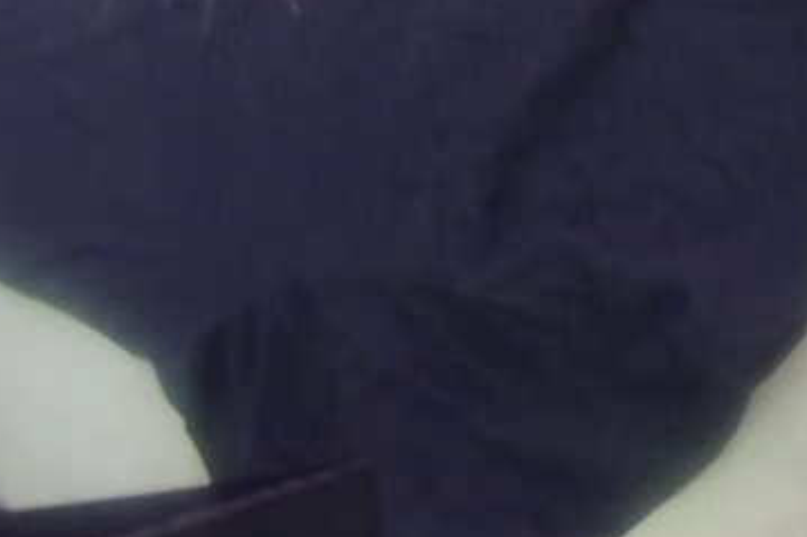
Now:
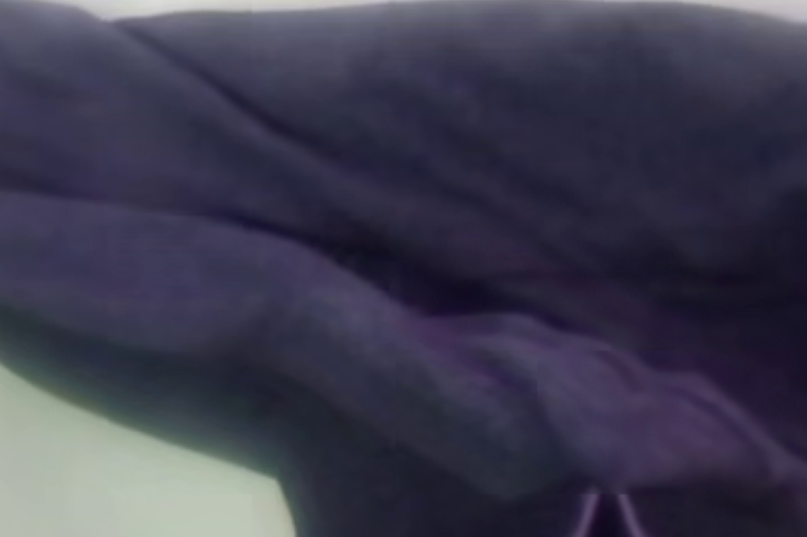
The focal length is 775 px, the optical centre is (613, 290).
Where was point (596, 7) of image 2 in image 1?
out of view
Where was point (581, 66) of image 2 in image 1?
out of view
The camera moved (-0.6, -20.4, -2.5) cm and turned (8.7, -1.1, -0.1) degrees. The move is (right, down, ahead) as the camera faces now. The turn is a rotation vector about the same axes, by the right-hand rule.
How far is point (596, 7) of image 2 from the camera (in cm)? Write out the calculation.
In image 1: out of view, so can't triangulate
Depth ≈ 19.9 cm
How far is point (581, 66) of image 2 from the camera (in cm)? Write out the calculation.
In image 1: out of view, so can't triangulate
Depth ≈ 19.7 cm
